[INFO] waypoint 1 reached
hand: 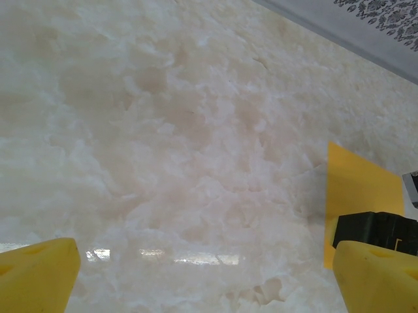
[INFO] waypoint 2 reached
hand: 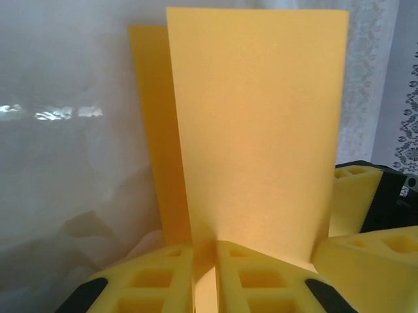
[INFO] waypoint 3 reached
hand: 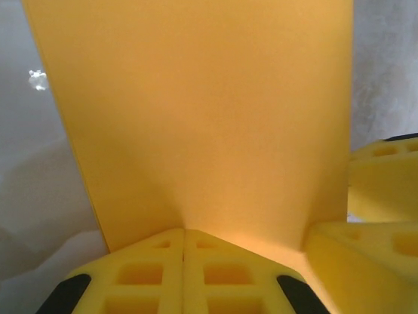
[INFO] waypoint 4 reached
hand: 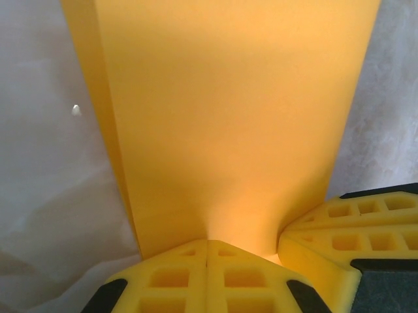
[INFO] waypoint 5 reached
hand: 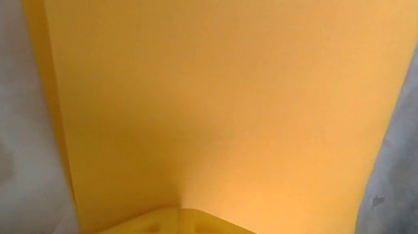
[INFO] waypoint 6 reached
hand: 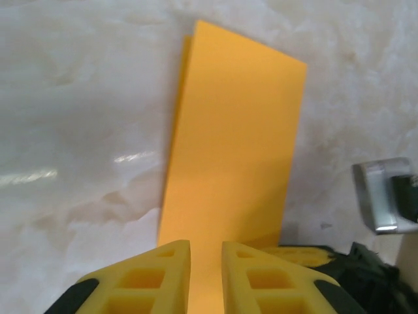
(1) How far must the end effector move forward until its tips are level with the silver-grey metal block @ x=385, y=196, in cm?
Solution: 3.5cm or so.
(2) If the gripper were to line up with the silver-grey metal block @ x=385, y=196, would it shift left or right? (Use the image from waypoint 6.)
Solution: I'd say right.
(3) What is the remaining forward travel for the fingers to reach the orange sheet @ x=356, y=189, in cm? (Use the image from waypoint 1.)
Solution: About 27.4cm, forward only.
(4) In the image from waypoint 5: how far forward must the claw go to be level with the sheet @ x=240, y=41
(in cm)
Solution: 2.0cm or so.
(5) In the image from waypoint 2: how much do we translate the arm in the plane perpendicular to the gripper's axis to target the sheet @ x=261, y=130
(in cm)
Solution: Approximately 1.8cm right and 4.2cm up.
